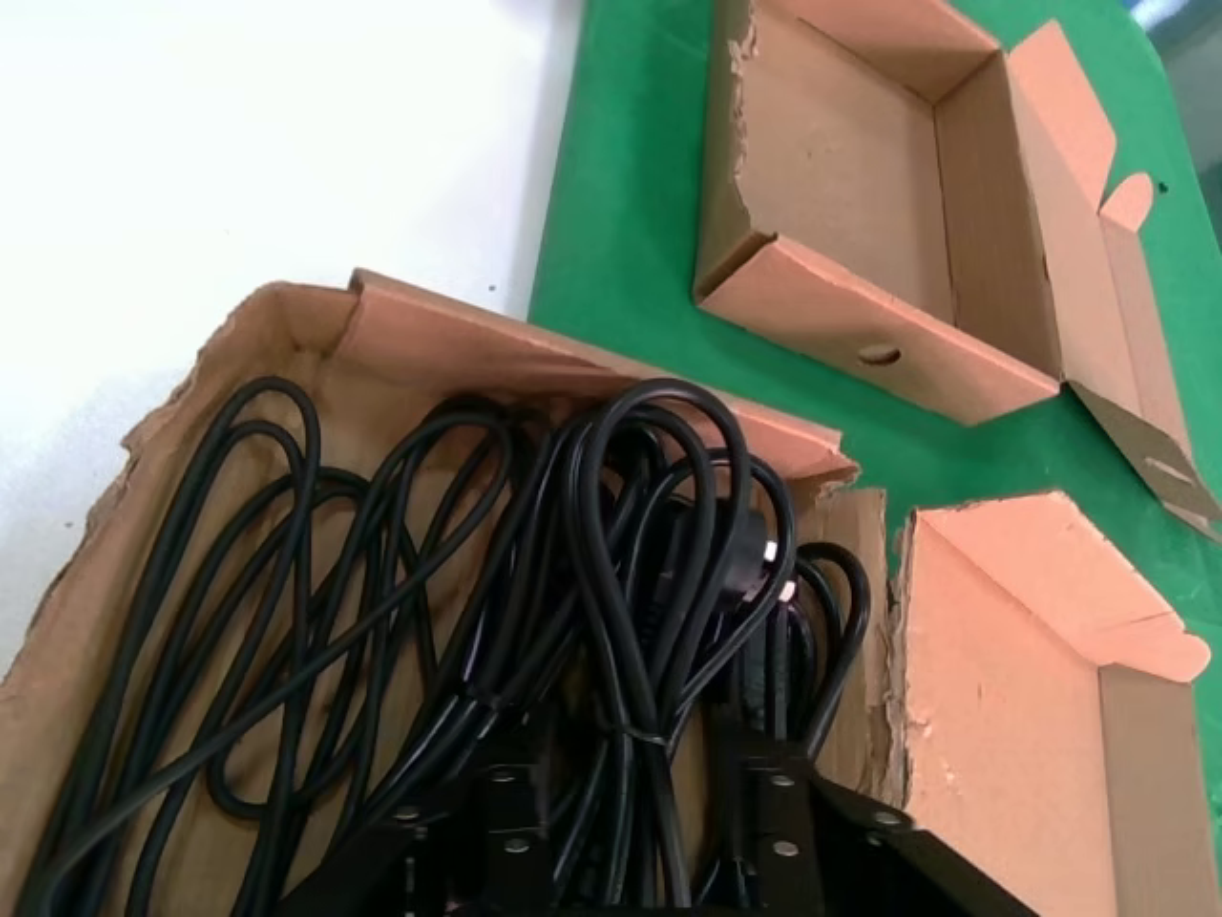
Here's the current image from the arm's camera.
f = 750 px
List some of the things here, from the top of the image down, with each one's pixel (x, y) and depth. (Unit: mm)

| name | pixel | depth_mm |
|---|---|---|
| open brown cardboard box | [905, 203] | 436 |
| open brown cardboard box | [373, 358] | 235 |
| open brown cardboard box | [1051, 740] | 326 |

